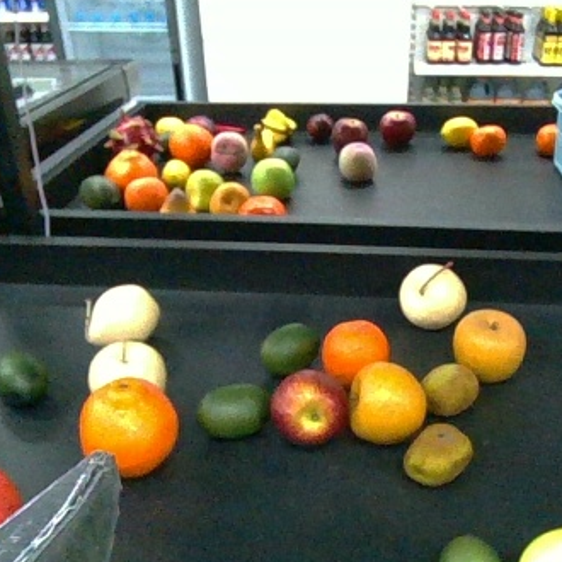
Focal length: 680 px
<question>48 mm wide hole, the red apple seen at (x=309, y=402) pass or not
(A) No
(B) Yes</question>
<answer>A</answer>
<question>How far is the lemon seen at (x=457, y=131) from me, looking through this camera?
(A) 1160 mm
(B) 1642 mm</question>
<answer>B</answer>
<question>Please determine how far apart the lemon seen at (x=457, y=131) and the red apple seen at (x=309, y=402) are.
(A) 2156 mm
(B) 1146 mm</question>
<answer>B</answer>
